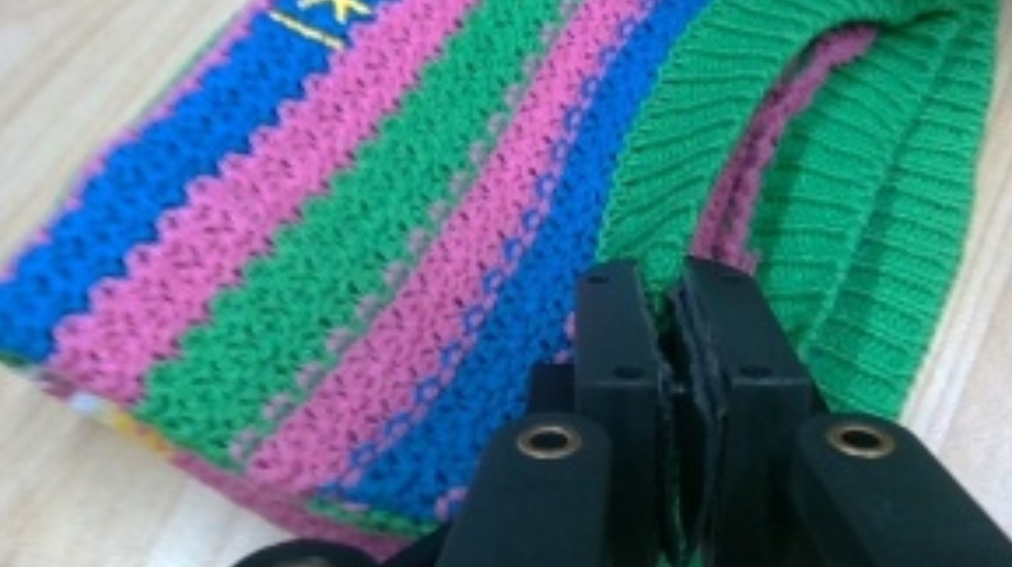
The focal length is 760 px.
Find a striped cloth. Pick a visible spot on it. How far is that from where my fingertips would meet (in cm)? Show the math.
Where the fingertips would meet: at (671, 379), depth ~ 11.2 cm
Striped cloth: at (502, 99), depth ~ 13.1 cm
Ahead = object depth - fingertip depth = 13.1 - 11.2 = 1.9 cm
Right of the fingertips ~ -2.7 cm
Down from the fingertips ~ -4.7 cm
Total distance = sqrt(ahead**2 + right**2 + down**2) = sqrt(1.9**2 + (-2.7)**2 + (-4.7)**2) = 5.7 cm
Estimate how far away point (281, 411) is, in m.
0.106
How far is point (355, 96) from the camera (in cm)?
12.2
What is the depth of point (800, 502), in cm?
7.0
